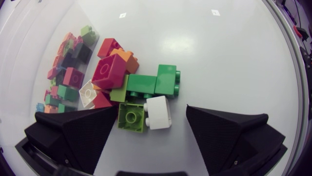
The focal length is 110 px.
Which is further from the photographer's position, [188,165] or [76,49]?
[76,49]

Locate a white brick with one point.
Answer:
(158,112)

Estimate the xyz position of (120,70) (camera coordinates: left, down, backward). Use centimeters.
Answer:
(3.3, -1.0, -11.3)

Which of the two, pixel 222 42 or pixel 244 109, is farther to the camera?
pixel 222 42

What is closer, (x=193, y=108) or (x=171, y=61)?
(x=193, y=108)

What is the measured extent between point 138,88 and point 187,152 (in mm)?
98

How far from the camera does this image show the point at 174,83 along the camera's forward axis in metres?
0.110

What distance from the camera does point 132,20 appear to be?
19.7 centimetres

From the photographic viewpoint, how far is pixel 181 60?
147 mm

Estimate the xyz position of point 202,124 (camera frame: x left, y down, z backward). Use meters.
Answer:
(-0.039, 0.034, -0.074)

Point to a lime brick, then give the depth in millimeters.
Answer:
(132, 117), 125 millimeters

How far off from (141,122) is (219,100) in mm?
98

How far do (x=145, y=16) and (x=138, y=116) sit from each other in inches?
7.09

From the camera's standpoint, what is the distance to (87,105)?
5.40 inches

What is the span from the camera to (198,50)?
0.145 metres

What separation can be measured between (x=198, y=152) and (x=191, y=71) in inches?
4.13

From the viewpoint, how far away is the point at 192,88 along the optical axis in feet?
0.433

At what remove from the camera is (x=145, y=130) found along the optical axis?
126 millimetres

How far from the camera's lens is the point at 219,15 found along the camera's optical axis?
0.154 m
